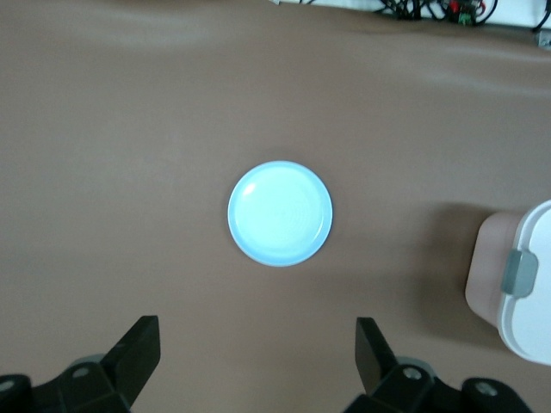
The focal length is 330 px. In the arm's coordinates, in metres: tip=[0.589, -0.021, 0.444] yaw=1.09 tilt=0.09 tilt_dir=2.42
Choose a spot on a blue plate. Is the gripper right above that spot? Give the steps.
Blue plate: at (280, 208)
Going straight down, the gripper lands at: (268, 244)
Offset right in the image ≈ 0.023 m
Offset up in the image ≈ 0.065 m
Image right, in the arm's axes = (cos(yaw), sin(yaw)) = (cos(1.09), sin(1.09)) = (0.462, 0.887)
Image up, in the arm's axes = (-sin(yaw), cos(yaw)) = (-0.887, 0.462)
Move = offset right × image right + offset up × image up = 0.023 × (0.462, 0.887) + 0.065 × (-0.887, 0.462) = (-0.047, 0.050) m
New position = tip + move = (0.589, -0.021) + (-0.047, 0.050) = (0.542, 0.029) m
Distance to move = √((-0.047)² + 0.050²) = 0.069 m
Lined up (within 0.02 m)? 0.069 ≥ 0.02, so no
